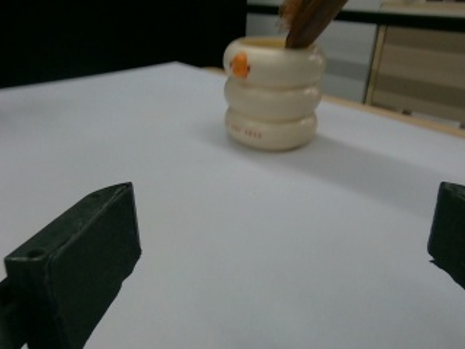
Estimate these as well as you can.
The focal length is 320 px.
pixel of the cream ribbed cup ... column 275, row 95
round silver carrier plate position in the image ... Not found
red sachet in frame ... No
